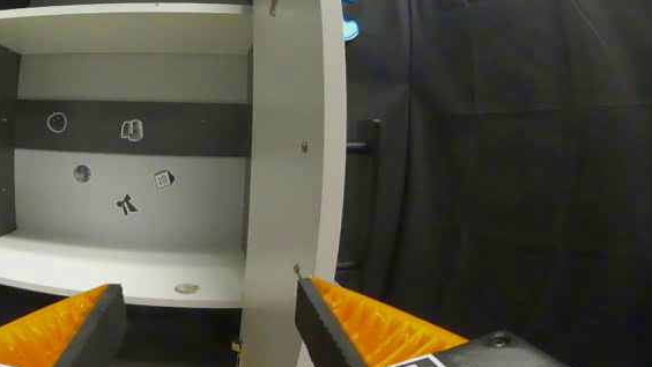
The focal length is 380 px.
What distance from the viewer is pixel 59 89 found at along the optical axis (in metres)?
0.588

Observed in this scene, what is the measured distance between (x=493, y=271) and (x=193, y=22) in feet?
3.338

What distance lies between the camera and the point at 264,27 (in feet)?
1.244

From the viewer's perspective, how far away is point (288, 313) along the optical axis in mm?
284

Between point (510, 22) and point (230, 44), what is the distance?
822mm

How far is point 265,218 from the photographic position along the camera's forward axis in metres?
0.383

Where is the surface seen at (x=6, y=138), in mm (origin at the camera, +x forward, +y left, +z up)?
(524, 619, 77)

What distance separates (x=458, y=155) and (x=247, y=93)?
67.0cm

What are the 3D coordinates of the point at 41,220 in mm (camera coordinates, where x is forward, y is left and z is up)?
(615, 586, -119)

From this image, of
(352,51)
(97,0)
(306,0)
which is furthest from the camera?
(352,51)

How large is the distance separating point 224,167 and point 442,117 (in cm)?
70.5

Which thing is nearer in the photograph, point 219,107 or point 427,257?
point 219,107

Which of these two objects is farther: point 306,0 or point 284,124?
point 284,124

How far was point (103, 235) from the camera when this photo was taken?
0.672 m

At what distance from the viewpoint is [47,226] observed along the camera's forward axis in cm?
62.3

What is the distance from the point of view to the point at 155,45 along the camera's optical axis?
1.918 ft

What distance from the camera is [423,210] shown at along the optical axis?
45.46 inches

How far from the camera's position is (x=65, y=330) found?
9.3cm

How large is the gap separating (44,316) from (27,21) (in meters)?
0.530

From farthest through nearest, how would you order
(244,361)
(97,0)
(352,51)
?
(352,51)
(97,0)
(244,361)

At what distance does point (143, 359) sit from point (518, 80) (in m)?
1.141

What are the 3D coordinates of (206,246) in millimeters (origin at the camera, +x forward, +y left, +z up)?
(757, 246, -157)

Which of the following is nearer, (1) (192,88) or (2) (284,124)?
(2) (284,124)
